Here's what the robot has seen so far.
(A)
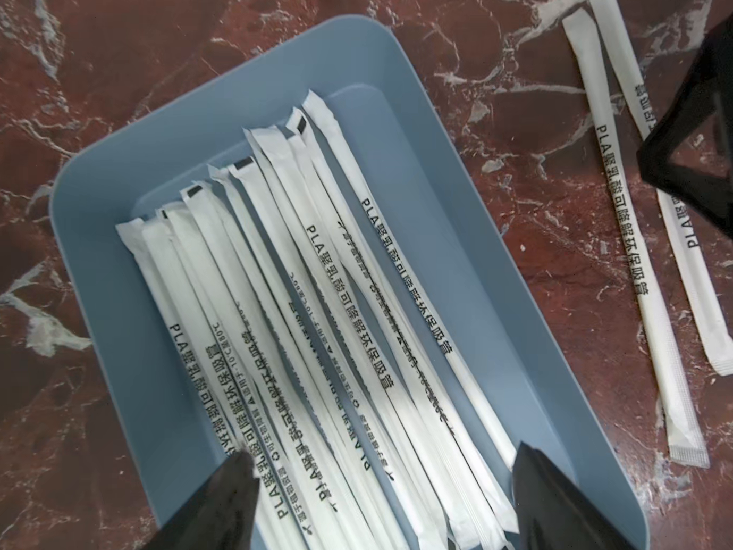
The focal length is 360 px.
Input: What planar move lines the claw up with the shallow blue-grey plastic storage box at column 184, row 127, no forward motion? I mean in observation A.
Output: Roughly 10 centimetres left and 6 centimetres up.
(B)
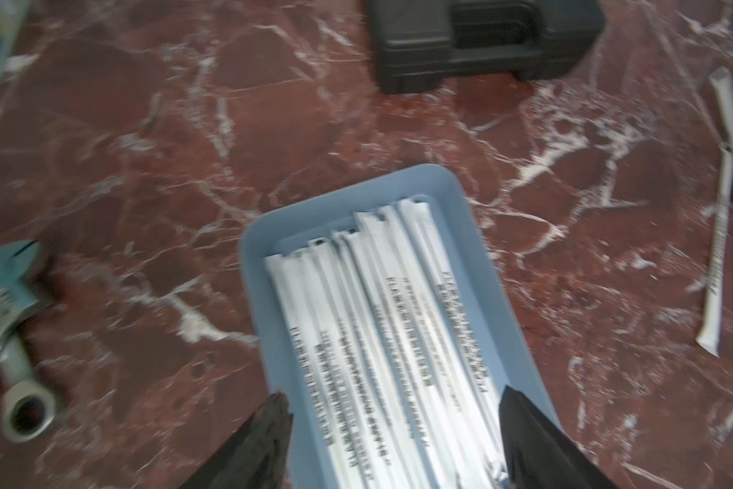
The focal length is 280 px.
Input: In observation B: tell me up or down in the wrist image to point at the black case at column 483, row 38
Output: Up in the wrist-cam view.
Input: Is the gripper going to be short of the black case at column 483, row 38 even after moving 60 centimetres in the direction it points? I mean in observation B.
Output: No
